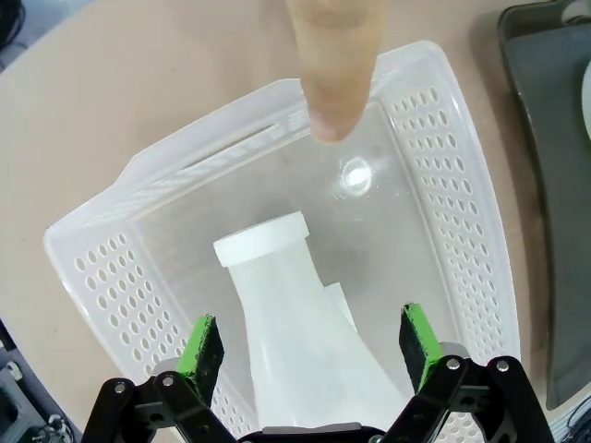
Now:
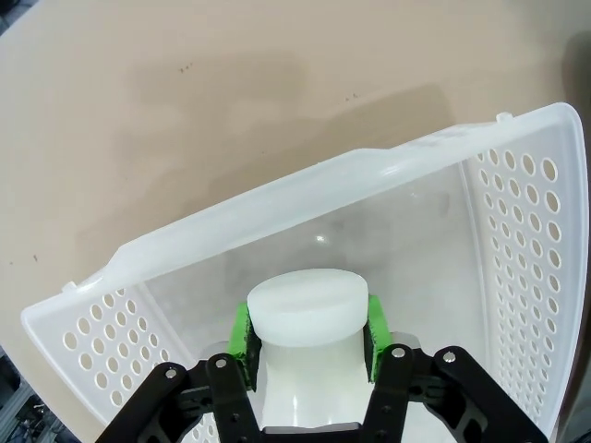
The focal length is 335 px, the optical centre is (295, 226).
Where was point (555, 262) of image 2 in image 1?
[460, 166]
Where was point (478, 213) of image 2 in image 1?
[407, 158]
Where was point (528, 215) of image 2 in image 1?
[434, 138]
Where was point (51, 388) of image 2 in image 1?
[51, 366]
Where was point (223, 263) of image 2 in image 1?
[205, 213]
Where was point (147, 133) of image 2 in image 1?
[147, 115]
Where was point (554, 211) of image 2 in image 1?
[445, 123]
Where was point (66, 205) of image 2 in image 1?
[80, 178]
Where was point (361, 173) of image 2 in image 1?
[284, 92]
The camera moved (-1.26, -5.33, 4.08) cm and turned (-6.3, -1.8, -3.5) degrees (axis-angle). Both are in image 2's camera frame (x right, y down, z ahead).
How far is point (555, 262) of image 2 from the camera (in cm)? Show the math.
In image 1: (460, 166)
Lens distortion: too large to triangulate
Depth by eye ≈ 9.9 cm
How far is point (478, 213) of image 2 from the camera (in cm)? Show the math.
In image 1: (407, 158)
Lens distortion: too large to triangulate
Depth by eye ≈ 15.3 cm
